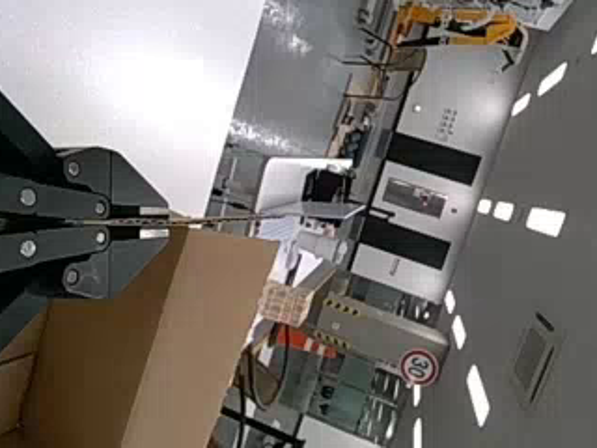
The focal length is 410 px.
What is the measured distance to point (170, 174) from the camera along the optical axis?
0.50m

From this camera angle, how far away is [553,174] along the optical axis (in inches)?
200.92

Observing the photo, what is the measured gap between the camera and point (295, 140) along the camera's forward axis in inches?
139.63

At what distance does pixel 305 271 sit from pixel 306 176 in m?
0.58

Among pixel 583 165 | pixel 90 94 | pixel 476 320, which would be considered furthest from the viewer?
pixel 476 320

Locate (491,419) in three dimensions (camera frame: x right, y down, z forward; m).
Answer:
(2.169, 2.196, 4.355)

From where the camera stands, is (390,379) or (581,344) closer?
(581,344)

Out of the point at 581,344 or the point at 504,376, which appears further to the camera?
the point at 504,376

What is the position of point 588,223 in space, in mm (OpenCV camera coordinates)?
(2795, -9, 3654)

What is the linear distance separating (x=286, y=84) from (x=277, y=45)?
0.36 metres

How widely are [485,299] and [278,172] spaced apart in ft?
20.14

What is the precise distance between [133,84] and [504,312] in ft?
18.94

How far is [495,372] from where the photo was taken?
4730mm

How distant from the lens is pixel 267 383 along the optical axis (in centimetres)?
212.6

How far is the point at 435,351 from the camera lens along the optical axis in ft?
25.29

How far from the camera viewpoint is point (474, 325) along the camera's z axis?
6.42m

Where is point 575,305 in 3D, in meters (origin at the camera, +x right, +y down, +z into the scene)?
(2.451, 0.720, 3.367)

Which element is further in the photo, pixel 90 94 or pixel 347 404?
pixel 347 404

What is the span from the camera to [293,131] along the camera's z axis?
345.0cm

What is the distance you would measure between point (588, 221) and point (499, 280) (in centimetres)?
247.7

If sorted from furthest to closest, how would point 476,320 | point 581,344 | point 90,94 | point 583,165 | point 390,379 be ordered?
point 390,379
point 476,320
point 583,165
point 581,344
point 90,94

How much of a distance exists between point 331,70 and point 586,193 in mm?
2888

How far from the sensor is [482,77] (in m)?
9.19
